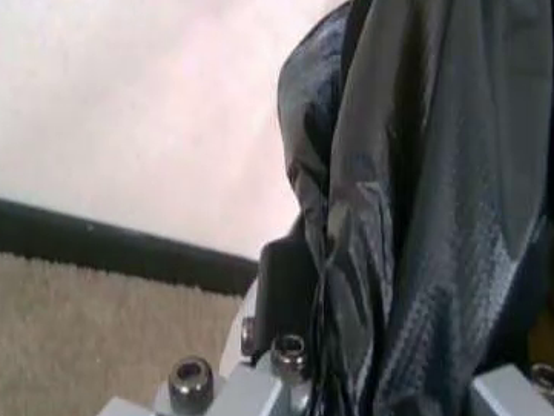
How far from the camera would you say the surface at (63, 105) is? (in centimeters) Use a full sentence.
From the viewpoint of this photo, the surface at (63, 105) is 40 centimeters away.
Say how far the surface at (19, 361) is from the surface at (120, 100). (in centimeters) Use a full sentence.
The surface at (19, 361) and the surface at (120, 100) are 20 centimeters apart.
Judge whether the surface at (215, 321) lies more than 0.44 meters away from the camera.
yes
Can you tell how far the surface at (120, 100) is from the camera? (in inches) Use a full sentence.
Measured from the camera, the surface at (120, 100) is 16 inches away.
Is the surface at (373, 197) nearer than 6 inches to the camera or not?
yes
